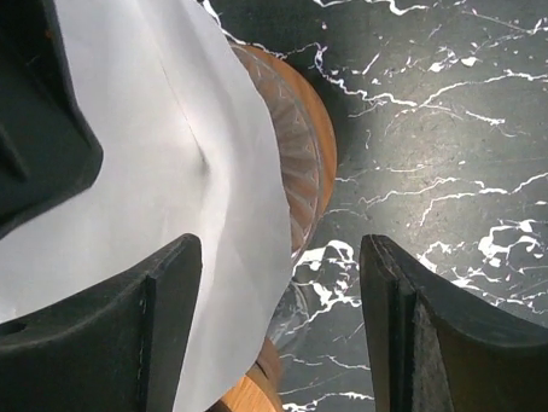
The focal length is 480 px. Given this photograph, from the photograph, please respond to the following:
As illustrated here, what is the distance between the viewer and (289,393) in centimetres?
39.9

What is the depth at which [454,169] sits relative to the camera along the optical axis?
13.00 inches

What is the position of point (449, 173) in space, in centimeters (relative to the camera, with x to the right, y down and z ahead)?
(12.6, -2.3, 33.1)

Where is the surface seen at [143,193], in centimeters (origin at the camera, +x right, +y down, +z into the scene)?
(-4.1, -0.4, 15.1)

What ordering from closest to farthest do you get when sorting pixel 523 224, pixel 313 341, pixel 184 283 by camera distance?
pixel 184 283 < pixel 523 224 < pixel 313 341

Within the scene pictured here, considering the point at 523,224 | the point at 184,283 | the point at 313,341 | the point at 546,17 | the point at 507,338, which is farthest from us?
the point at 313,341

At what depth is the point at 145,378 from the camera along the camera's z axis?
96 millimetres

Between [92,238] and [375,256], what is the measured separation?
86mm

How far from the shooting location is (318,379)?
0.391m

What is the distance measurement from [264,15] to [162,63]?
21.2cm

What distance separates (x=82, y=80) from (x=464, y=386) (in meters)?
0.122

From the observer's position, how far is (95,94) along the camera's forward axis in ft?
0.447

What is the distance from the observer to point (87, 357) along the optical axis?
6.9 cm

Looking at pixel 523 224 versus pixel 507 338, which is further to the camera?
pixel 523 224

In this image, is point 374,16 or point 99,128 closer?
point 99,128

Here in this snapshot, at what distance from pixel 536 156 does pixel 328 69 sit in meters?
0.157

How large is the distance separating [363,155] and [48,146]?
0.832 ft

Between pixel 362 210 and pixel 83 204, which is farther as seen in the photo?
pixel 362 210

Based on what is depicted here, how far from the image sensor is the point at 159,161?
0.149 m

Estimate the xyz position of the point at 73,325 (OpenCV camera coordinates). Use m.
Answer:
(-0.031, 0.018, 0.075)

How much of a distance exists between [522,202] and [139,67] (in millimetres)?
289

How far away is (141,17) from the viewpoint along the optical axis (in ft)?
0.433

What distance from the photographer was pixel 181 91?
142 mm
